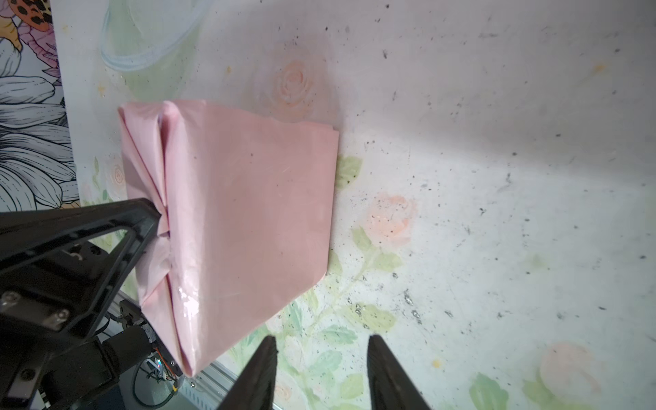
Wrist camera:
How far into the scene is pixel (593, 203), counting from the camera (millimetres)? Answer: 144
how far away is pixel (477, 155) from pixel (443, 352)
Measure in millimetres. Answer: 158
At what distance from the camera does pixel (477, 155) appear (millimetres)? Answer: 166
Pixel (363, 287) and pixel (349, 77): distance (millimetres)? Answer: 180
